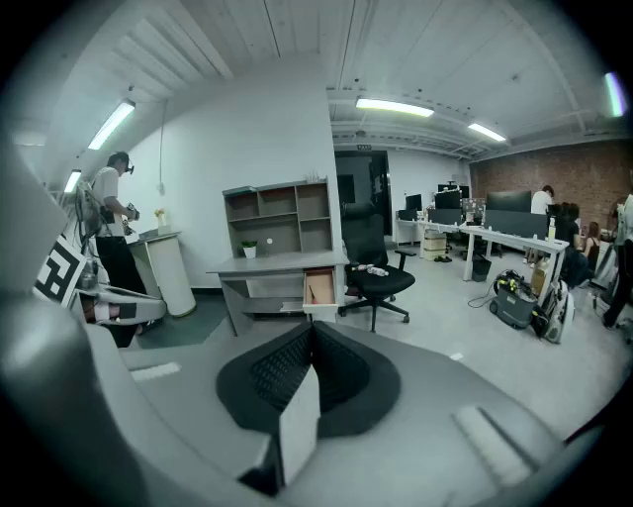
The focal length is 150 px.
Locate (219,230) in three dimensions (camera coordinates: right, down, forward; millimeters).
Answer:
(-949, -183, 1341)

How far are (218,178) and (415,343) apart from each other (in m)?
2.289

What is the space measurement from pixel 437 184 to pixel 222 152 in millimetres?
5212

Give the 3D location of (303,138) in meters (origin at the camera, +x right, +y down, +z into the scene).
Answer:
(-0.103, -0.977, 1.155)

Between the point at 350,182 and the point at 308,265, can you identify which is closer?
the point at 308,265

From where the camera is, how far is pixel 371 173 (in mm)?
4040

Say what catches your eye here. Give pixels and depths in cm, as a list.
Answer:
- screwdriver (311, 293): 95.0 cm

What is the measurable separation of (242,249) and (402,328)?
166.2 centimetres

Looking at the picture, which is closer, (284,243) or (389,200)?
(284,243)

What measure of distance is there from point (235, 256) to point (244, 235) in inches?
8.74

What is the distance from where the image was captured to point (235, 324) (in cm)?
114.3

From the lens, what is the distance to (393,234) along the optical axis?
3917mm

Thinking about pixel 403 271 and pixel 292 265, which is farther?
pixel 403 271

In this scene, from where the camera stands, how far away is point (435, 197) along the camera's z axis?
7.525ft

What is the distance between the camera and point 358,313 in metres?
1.493

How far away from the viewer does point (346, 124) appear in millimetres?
2355

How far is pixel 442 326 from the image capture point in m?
1.049

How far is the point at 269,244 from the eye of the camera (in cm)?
137.4
